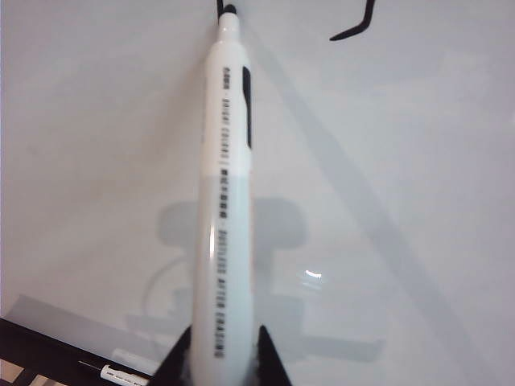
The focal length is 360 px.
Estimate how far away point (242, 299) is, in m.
0.087
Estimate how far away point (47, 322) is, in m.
0.404
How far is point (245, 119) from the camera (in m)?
0.105
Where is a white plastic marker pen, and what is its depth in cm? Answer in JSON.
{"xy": [220, 355], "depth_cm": 8.0}
